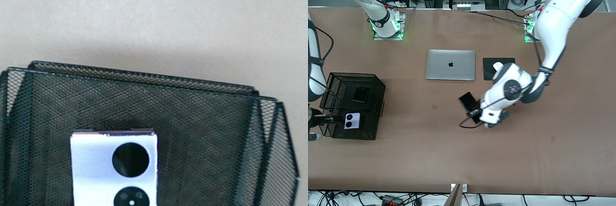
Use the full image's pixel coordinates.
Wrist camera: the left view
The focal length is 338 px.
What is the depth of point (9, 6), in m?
0.348
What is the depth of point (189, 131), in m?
0.368
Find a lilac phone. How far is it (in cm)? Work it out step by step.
Pixel: (113, 177)
Opposite edges: (72, 178), (156, 177)
Apparent size = sqrt((156 - 72)^2 + (178 - 177)^2) = 84 px
True size ≈ 7.4 cm
Distance = focal length * true size / apparent size = 338 * 7.4 / 84 = 29.8 cm
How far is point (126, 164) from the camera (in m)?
0.291
